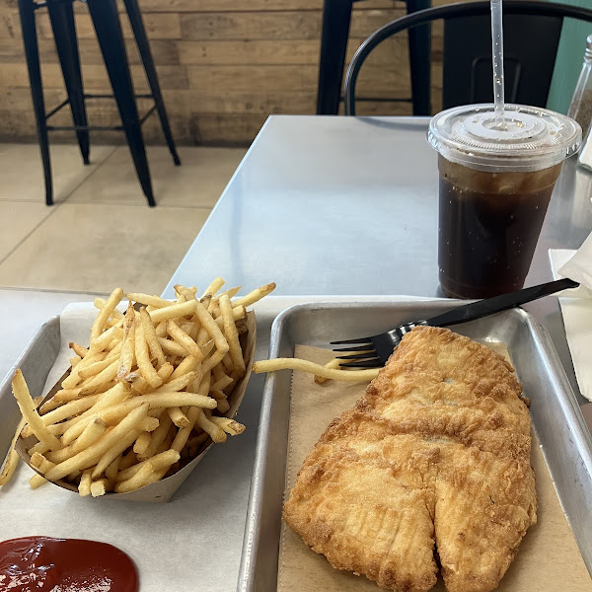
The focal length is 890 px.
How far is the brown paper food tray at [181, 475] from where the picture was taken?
about 51.8 cm
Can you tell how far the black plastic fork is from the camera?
about 59.3 cm
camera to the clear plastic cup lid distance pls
about 55.5 cm
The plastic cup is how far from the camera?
about 57.3 cm
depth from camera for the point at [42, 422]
about 51.1 cm
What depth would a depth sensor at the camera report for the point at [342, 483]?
about 48.6 cm
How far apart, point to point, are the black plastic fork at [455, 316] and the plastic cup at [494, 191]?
about 8.6 cm
